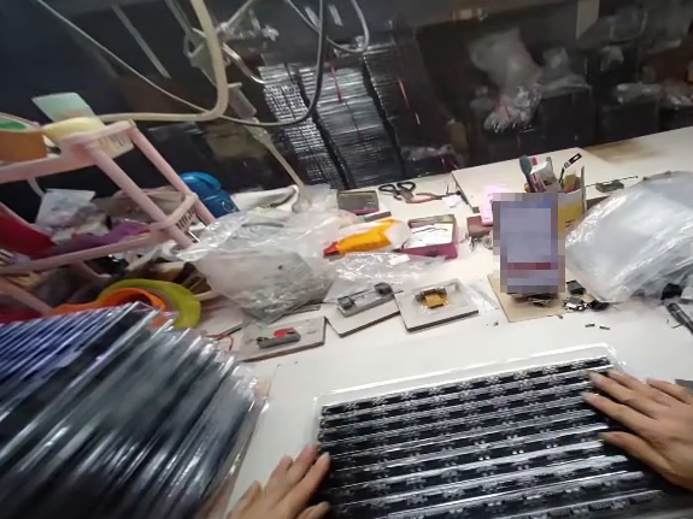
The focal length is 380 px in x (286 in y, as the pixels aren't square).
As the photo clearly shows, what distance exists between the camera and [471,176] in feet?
3.274

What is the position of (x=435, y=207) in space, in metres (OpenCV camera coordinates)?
(0.219, -0.170, 0.958)

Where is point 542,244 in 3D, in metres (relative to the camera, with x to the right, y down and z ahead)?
(0.247, -0.032, 0.455)

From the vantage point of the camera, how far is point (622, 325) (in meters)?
0.373

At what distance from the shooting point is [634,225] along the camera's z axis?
451 millimetres

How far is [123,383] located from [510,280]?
0.409 metres

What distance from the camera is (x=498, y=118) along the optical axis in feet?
7.552

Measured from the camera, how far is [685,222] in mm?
381

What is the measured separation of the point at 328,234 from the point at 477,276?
0.275 metres

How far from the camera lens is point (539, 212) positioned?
460 mm

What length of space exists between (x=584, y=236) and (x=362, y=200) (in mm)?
638

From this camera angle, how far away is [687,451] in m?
0.173

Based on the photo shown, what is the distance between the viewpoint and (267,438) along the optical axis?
1.317ft

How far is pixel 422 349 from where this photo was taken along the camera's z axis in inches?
18.09

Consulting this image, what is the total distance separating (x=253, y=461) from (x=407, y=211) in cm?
76.3

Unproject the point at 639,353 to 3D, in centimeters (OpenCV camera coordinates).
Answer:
(31.0, 12.7, 32.2)
